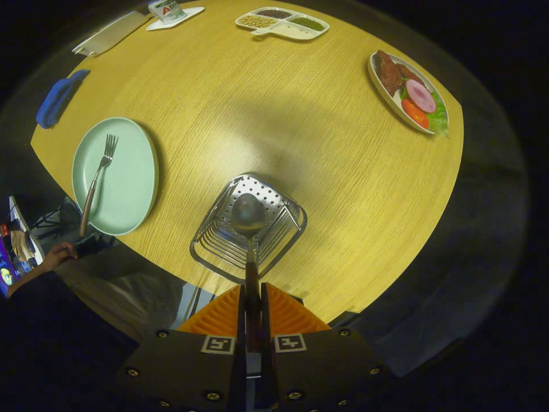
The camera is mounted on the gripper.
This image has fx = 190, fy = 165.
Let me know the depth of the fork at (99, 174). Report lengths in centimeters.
Maybe 21.4 centimeters.
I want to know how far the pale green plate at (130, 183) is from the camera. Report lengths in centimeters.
The pale green plate at (130, 183) sits about 22.5 centimeters away.
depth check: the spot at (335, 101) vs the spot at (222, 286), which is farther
The farther one is the spot at (222, 286).
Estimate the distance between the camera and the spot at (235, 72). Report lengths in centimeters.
About 20.7 centimeters from the camera.
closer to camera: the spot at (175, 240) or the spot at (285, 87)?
The spot at (285, 87) is closest.
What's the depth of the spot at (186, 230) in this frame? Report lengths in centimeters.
Somewhere near 25.2 centimeters.
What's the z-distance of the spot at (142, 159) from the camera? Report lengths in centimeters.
Around 21.9 centimeters.
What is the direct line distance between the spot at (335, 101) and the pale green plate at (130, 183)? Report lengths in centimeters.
Around 34.0 centimeters, point to point.
